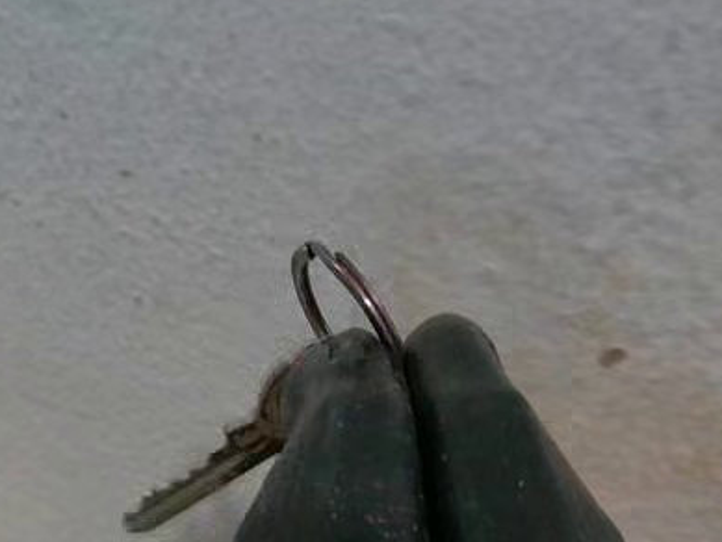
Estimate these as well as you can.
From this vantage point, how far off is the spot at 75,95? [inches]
About 5.4 inches.

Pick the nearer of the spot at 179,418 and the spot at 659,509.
The nearer one is the spot at 659,509.

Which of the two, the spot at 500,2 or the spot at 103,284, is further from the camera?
The more distant is the spot at 103,284.

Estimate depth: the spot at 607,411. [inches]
Around 4.7 inches.

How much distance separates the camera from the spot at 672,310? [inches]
It's roughly 4.3 inches from the lens.

